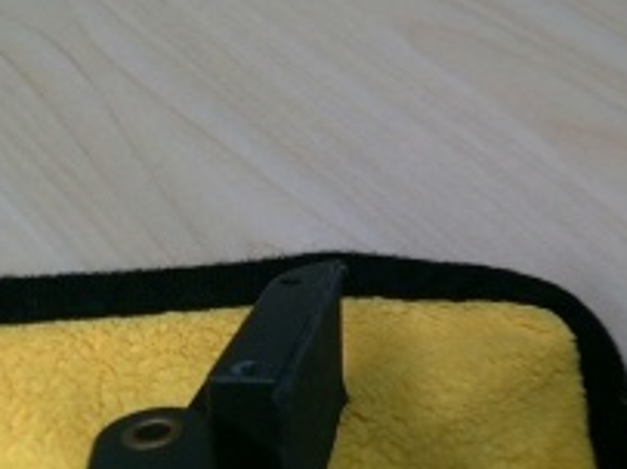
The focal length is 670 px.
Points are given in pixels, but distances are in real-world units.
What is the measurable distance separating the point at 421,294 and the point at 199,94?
69mm

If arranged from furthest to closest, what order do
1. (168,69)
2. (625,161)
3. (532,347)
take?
(168,69)
(625,161)
(532,347)

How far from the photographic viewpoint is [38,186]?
145mm

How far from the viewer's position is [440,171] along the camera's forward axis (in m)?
0.143

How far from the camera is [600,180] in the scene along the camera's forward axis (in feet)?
0.458

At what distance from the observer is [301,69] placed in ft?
0.528

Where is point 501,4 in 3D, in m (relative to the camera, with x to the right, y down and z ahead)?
(0.049, -0.060, 0.172)

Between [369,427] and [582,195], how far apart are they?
6.8 cm

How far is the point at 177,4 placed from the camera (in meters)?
0.174

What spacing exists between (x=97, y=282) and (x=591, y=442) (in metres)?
0.094

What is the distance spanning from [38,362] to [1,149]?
0.051 meters

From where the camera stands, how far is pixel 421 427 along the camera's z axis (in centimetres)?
11.2

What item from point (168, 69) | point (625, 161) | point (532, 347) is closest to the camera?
point (532, 347)

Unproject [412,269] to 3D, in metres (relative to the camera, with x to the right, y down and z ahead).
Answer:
(0.020, 0.007, 0.130)

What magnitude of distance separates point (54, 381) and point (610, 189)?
114 millimetres

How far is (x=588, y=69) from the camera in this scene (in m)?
0.158

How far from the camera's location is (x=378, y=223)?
0.136m

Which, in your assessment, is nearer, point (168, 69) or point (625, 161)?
point (625, 161)

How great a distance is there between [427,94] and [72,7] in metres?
0.088

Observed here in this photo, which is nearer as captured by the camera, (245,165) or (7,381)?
(7,381)

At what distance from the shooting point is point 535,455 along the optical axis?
0.108 metres

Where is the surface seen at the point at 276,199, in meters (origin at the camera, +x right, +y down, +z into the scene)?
(-0.007, -0.007, 0.141)
